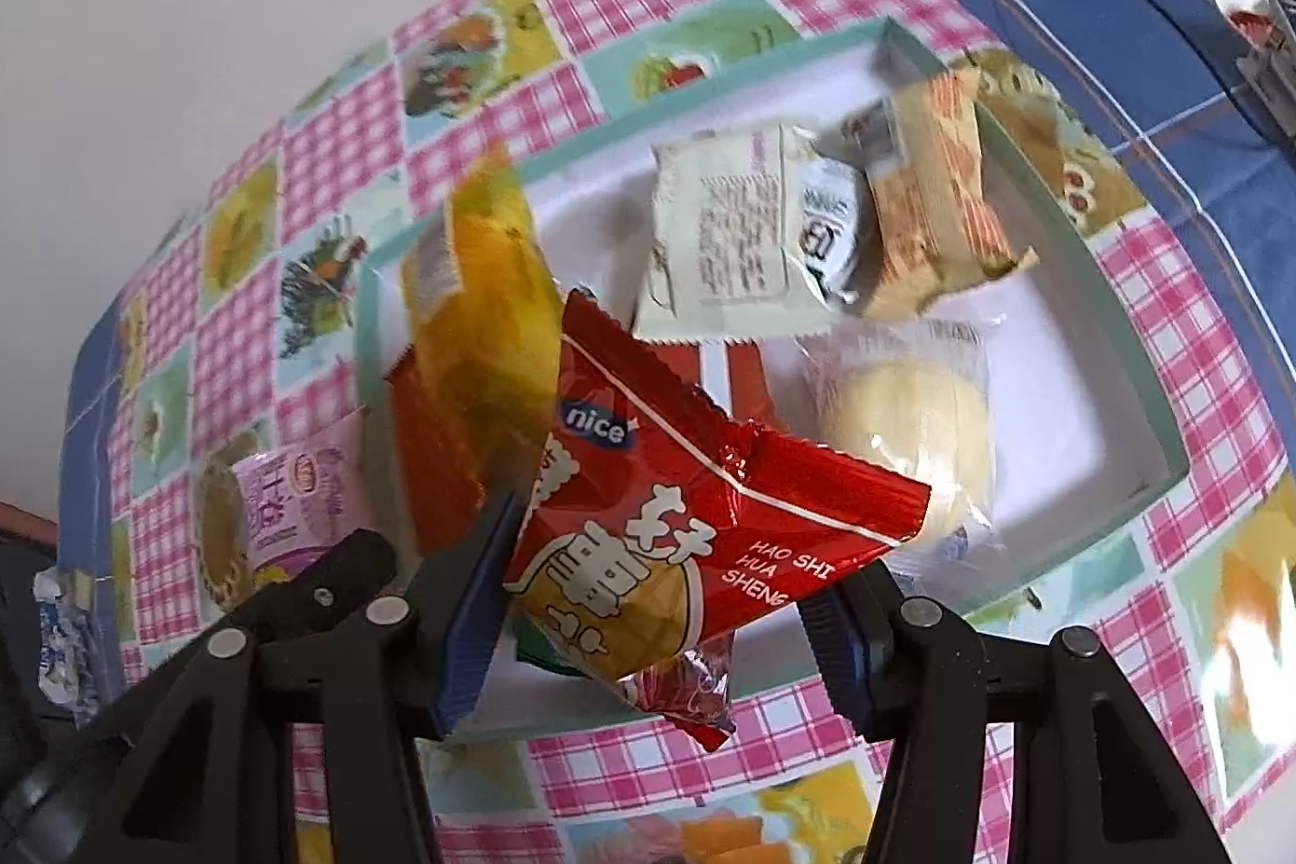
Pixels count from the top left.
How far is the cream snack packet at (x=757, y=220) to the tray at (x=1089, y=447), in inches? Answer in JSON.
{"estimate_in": 5.8}
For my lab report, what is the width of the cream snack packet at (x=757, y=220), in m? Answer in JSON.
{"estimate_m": 0.072}
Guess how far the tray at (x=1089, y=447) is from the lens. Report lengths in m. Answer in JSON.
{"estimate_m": 0.159}
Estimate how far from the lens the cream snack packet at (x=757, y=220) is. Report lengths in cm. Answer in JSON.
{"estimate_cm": 18.0}
